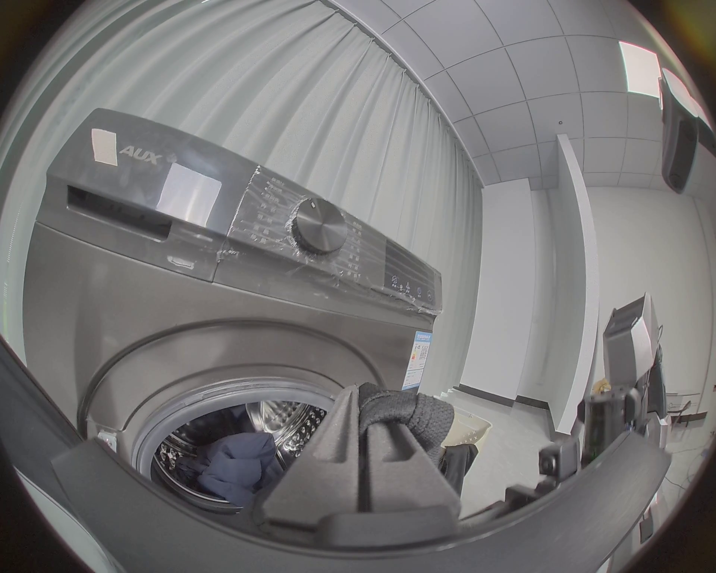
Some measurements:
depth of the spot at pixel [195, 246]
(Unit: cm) Roughly 12.6 centimetres.
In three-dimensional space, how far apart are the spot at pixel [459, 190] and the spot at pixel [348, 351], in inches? Roughly 88.2 inches.
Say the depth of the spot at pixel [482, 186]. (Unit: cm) Roughly 244.0 centimetres.
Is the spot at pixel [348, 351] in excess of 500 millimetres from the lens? No.
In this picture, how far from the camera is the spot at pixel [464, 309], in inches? Roughly 77.4 inches.
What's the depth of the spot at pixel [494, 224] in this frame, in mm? Roughly 2260 millimetres.
